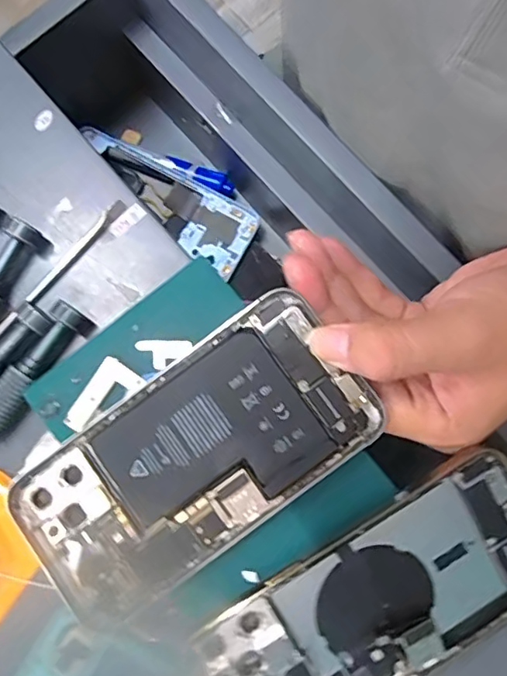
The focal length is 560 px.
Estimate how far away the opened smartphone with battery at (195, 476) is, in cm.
24.8
